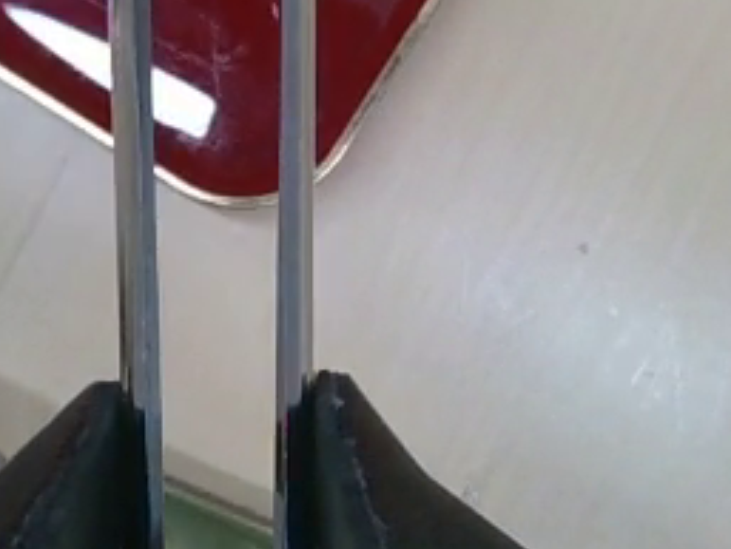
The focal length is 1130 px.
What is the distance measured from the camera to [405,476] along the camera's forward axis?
0.352ft

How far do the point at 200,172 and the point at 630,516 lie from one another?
0.149 m

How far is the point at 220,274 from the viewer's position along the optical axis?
302mm

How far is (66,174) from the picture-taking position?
298mm

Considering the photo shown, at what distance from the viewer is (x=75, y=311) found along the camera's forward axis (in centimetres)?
29.9

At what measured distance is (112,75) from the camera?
0.968ft

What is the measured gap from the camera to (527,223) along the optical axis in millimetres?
308

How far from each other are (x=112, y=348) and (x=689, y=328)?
156mm

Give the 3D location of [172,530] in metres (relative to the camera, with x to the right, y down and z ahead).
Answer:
(-0.052, 0.068, 0.298)

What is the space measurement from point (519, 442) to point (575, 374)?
24mm

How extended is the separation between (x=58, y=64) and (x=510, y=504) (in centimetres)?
17.0

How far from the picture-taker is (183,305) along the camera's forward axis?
0.301m

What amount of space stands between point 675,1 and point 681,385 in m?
0.104

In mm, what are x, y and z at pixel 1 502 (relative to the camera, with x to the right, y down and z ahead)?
(-33, 20, 98)

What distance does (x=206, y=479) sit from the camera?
303 millimetres

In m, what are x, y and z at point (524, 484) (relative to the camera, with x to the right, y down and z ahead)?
(0.042, 0.057, 0.310)

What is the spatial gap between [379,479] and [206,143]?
204 millimetres

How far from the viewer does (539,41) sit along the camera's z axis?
307 mm
